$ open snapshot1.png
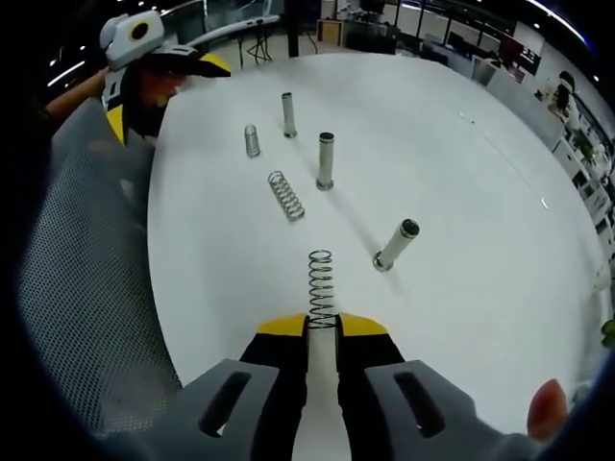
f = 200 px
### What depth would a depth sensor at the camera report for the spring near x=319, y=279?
Roughly 151 mm.

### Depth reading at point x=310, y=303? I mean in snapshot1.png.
Looks like 141 mm.

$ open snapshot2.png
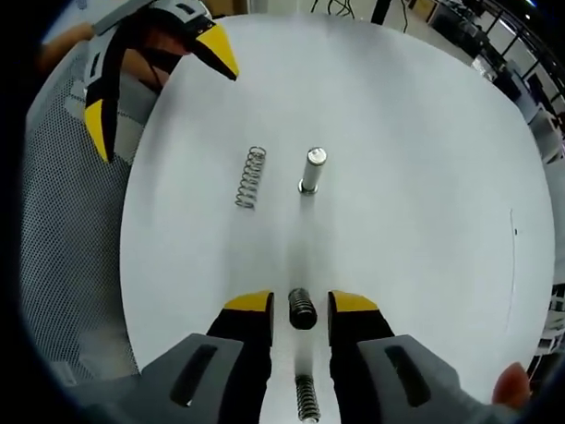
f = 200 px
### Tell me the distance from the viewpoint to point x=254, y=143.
It's 177 mm away.

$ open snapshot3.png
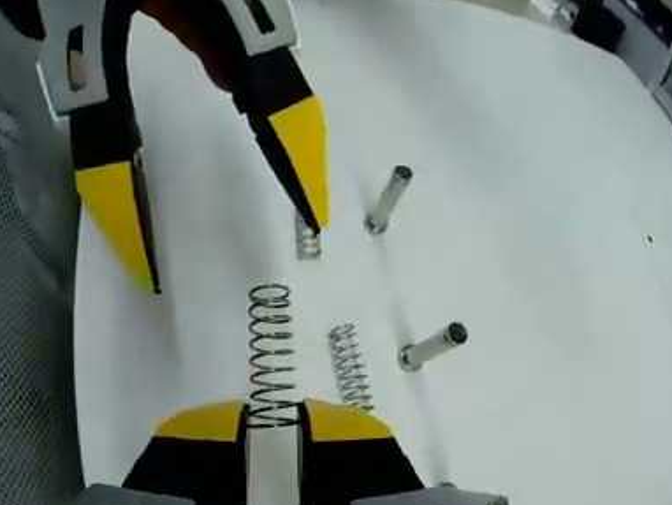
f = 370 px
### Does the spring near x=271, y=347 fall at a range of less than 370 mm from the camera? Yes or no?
Yes

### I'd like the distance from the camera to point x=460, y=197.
Looks like 290 mm.

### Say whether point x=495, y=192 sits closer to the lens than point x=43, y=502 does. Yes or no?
No

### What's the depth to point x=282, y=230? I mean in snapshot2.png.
About 158 mm from the camera.

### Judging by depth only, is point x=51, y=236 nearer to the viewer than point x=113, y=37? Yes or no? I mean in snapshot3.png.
No

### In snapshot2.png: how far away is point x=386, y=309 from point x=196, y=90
It comes to 320 mm.

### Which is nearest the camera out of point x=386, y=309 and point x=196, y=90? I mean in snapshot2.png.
That would be point x=386, y=309.

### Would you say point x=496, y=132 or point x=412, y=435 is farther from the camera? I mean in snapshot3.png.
My answer is point x=496, y=132.

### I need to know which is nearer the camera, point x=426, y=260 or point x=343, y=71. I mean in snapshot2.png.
point x=426, y=260

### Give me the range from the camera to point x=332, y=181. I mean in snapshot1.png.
Close to 191 mm.

